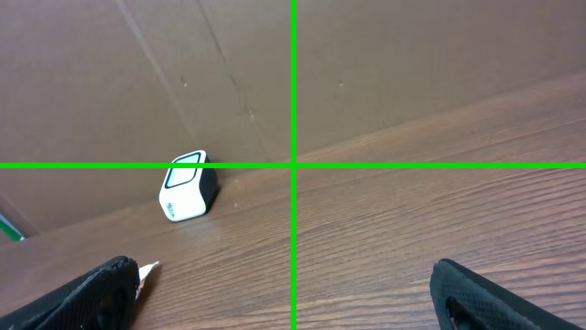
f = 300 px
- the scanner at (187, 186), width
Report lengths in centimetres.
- 12.0 cm
